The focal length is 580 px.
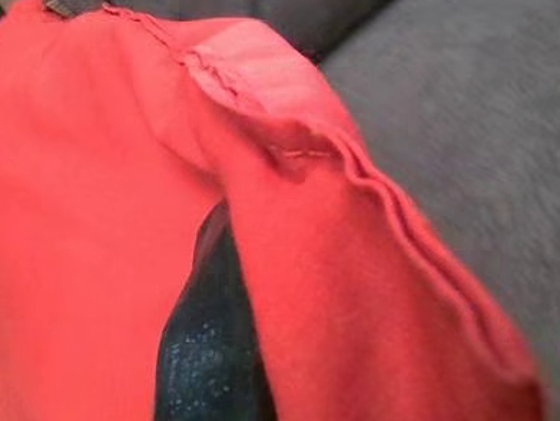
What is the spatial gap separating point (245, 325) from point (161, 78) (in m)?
0.071

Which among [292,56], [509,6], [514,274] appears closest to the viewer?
[292,56]

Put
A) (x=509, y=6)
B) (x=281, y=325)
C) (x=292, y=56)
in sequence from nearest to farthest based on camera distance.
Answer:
(x=281, y=325) → (x=292, y=56) → (x=509, y=6)

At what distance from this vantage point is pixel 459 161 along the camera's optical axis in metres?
0.179

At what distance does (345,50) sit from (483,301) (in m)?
0.172

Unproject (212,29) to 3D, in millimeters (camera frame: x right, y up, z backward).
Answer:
(-14, 38, -121)

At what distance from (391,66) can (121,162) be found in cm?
12.0

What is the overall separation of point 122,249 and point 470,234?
0.098 m

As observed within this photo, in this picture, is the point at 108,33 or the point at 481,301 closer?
the point at 481,301

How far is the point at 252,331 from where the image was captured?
6.0 centimetres

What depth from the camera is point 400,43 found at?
0.709ft

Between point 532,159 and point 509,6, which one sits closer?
point 532,159

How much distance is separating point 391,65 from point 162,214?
0.129 m

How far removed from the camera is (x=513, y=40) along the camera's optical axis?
0.629 feet

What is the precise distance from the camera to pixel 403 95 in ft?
0.665

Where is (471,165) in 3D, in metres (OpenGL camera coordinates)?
(0.055, 0.013, -0.176)

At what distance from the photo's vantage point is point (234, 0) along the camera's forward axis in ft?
0.699

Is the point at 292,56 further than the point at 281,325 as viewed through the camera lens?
Yes

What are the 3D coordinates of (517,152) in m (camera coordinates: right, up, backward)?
(0.066, 0.016, -0.170)

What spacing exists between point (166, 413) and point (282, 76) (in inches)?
2.04

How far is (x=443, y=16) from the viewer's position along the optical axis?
21.3 centimetres

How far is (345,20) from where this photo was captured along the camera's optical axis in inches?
8.92

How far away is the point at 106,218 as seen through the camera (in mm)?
125
